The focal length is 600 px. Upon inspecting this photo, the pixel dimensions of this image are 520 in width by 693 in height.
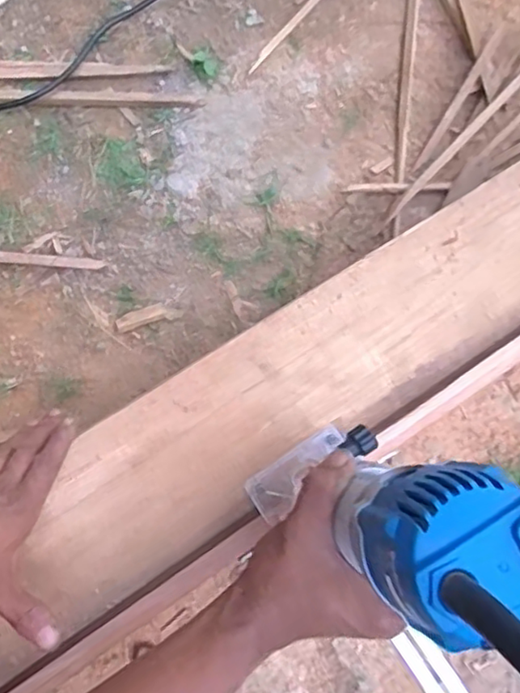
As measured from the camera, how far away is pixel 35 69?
23.83 inches

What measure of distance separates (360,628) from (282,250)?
14.78 inches

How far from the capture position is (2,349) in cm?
56.2

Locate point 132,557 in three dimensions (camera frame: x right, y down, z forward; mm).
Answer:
(-109, 172, 492)

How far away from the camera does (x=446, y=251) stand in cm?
58.8

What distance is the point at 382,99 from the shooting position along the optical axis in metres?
0.697

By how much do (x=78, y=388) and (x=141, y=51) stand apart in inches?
15.03

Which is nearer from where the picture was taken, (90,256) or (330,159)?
(90,256)

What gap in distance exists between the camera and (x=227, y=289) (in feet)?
2.040

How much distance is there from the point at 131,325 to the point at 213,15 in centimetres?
37.7

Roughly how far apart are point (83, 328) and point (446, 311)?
341 mm

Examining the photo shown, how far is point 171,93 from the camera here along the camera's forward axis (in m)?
0.642

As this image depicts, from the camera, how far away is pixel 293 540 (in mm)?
379

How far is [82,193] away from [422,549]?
18.87 inches

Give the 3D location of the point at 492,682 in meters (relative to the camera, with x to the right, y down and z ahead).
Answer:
(0.203, 0.304, 0.614)

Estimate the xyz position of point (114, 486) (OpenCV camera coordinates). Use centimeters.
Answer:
(-12.4, 11.4, 49.0)

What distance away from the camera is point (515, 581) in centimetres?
28.2

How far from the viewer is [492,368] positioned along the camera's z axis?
55.3 centimetres

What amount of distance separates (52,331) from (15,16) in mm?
360
